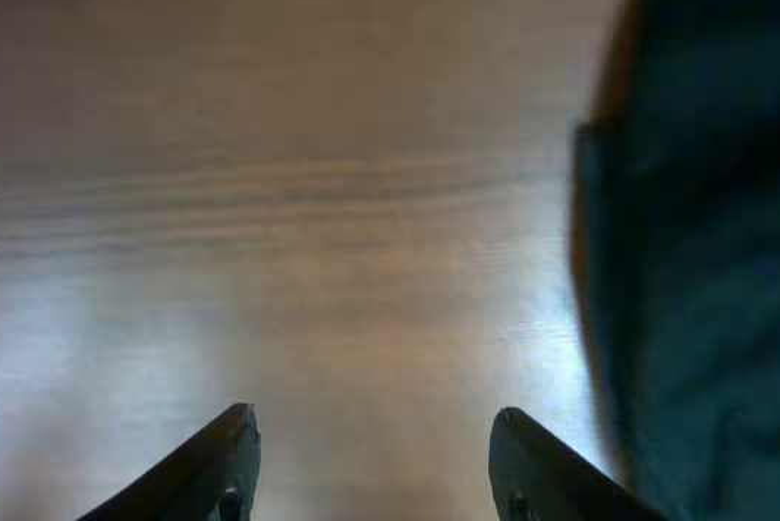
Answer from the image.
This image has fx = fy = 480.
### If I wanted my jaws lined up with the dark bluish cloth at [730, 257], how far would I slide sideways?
132 millimetres to the right

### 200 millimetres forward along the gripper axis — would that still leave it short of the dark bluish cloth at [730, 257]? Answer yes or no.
no

